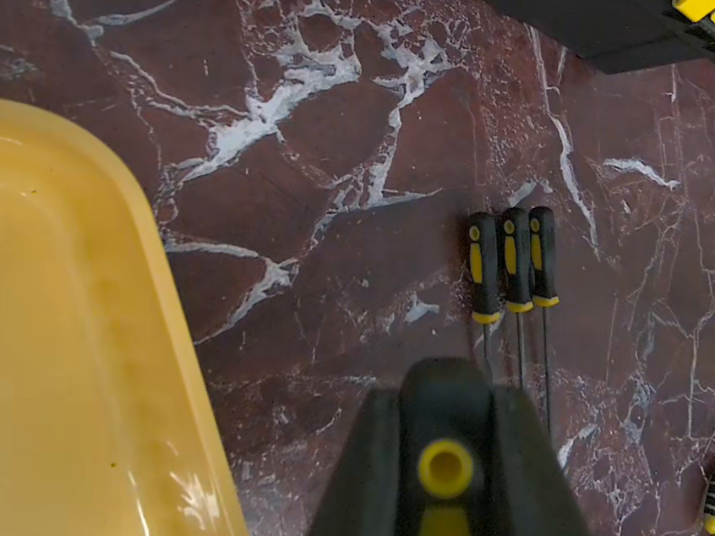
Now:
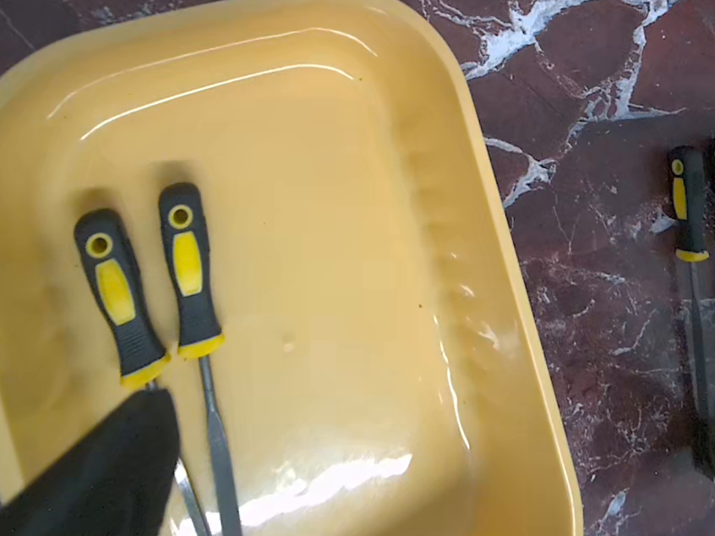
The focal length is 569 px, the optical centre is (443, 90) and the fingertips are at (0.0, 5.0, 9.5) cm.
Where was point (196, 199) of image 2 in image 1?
out of view
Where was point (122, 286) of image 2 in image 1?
out of view
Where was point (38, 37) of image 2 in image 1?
out of view
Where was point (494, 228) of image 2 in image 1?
[179, 369]
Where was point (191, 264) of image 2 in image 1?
out of view
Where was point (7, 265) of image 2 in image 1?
out of view
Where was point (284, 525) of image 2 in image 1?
out of view
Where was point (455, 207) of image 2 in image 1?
[145, 345]
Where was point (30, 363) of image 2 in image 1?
out of view
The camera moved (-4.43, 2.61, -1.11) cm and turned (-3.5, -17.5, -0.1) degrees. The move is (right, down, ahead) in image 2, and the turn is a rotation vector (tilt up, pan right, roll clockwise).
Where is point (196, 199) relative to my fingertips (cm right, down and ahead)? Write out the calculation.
Match in image 1: out of view, so can't triangulate
Depth by eye ≈ 22.0 cm
Right of the camera ≈ -9.5 cm
Down from the camera ≈ 4.0 cm
Offset = (right, down, depth) - fingertips = (-9.5, 4.0, 22.0) - (0.0, 5.0, 9.5) = (-9.5, -1.0, 12.5) cm
Would closing now pinch that exact spot? no
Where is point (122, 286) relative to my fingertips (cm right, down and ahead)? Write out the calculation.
Match in image 1: out of view, so can't triangulate
Depth by eye ≈ 20.6 cm
Right of the camera ≈ -11.6 cm
Down from the camera ≈ 6.7 cm
Offset = (right, down, depth) - fingertips = (-11.6, 6.7, 20.6) - (0.0, 5.0, 9.5) = (-11.6, 1.7, 11.1) cm
Would closing now pinch that exact spot? no
